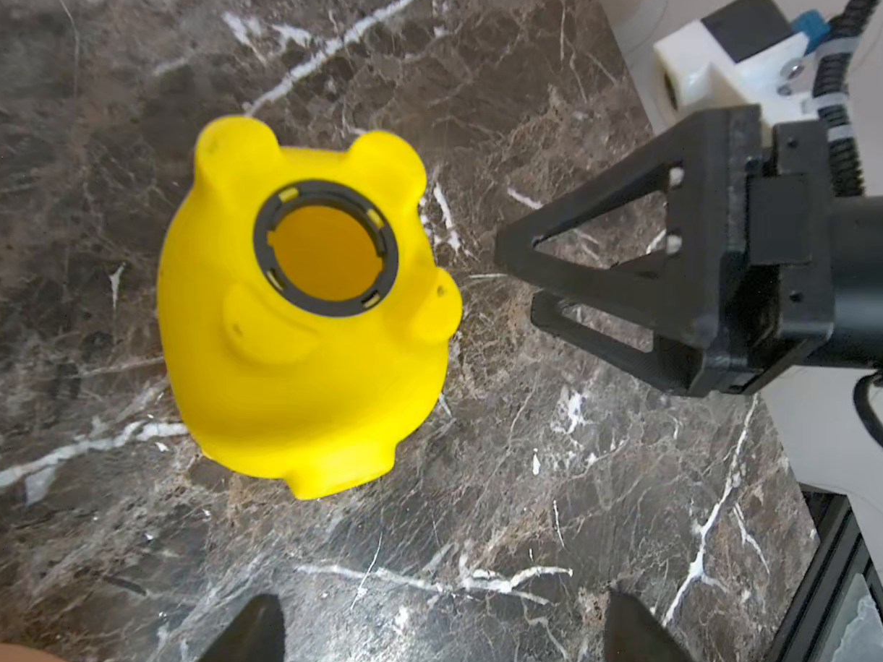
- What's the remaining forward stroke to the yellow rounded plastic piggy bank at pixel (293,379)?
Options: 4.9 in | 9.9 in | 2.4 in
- 2.4 in
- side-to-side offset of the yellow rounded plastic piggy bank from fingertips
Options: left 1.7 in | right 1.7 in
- left 1.7 in
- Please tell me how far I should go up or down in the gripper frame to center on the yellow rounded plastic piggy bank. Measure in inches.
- Up 0.6 in.
